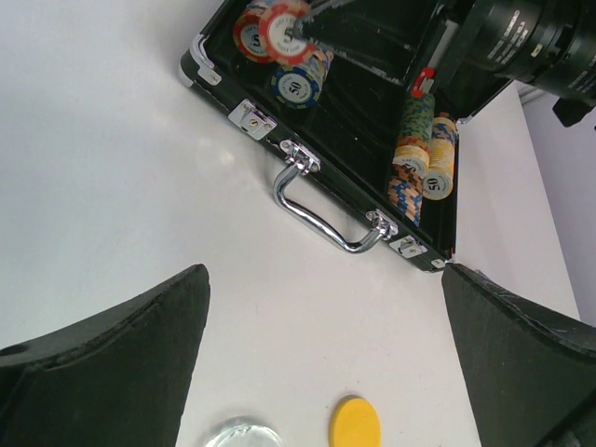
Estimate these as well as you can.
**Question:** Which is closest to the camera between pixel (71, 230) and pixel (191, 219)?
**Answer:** pixel (71, 230)

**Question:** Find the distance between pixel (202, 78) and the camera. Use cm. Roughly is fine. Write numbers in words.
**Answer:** twenty-seven centimetres

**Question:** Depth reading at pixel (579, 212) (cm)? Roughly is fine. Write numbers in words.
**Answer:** seventy-six centimetres

